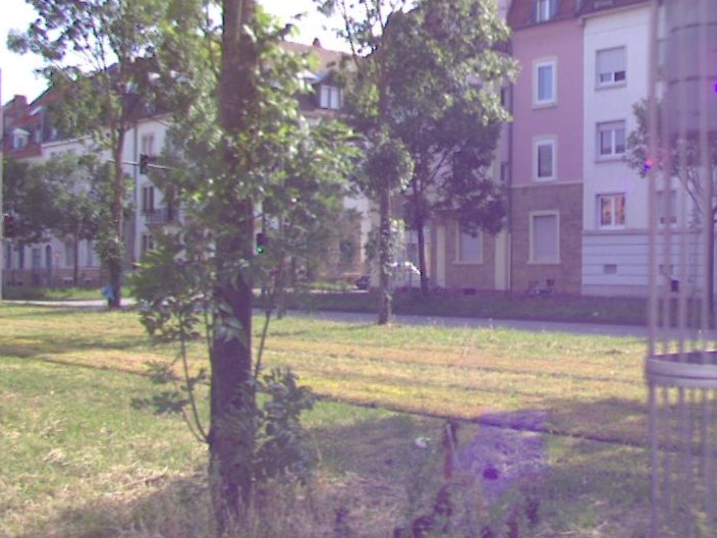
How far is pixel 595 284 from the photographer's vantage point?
43141 mm

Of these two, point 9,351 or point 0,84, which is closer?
point 9,351

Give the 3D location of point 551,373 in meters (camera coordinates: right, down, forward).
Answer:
(2.30, 1.21, 11.93)

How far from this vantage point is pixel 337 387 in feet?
36.0

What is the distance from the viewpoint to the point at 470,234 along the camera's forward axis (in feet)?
133

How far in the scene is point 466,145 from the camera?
3731 cm

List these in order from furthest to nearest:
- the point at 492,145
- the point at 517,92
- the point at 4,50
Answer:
the point at 517,92 → the point at 492,145 → the point at 4,50

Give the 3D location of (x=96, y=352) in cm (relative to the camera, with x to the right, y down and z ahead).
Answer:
(-387, 122, 1668)

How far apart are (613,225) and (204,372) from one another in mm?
32287

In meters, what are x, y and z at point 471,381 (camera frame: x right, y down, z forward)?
(1.27, 1.21, 11.26)

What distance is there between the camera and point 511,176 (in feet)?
155

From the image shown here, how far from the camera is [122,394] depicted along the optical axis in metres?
10.6

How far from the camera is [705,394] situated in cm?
942

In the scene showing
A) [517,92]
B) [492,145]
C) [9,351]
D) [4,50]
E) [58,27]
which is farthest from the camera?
[517,92]

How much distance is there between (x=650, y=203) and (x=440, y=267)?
48.6 m

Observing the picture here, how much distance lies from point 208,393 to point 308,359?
4207 mm

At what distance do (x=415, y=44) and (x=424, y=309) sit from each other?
16.8 meters

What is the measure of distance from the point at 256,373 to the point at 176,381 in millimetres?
1113

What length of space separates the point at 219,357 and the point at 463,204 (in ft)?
84.2

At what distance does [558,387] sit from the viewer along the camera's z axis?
1035 centimetres

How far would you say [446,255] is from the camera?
5036 cm

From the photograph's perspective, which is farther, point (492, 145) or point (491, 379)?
point (492, 145)

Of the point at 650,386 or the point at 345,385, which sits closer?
the point at 650,386
